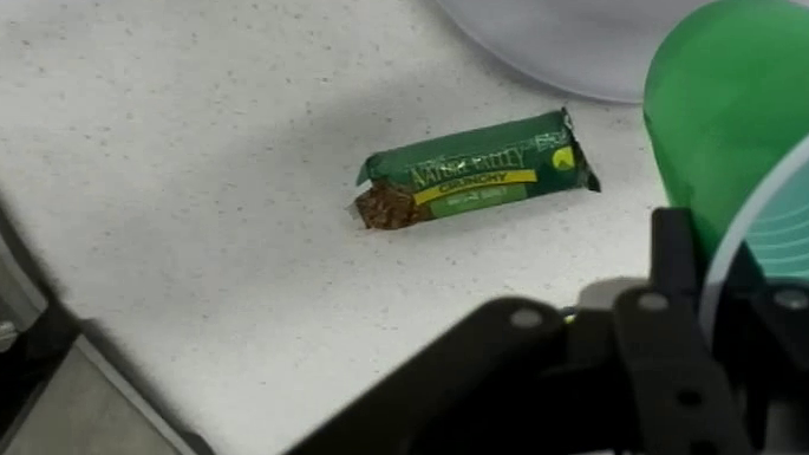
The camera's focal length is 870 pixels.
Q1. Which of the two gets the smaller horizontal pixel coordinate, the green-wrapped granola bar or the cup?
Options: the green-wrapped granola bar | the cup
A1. the green-wrapped granola bar

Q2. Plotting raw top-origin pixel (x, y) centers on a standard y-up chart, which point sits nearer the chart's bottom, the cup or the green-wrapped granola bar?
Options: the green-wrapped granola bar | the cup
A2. the cup

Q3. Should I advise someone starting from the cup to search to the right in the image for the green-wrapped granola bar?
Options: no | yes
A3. no

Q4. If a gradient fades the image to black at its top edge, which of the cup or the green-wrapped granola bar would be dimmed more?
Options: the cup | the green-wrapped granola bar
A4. the cup

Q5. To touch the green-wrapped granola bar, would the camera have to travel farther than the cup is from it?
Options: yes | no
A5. yes

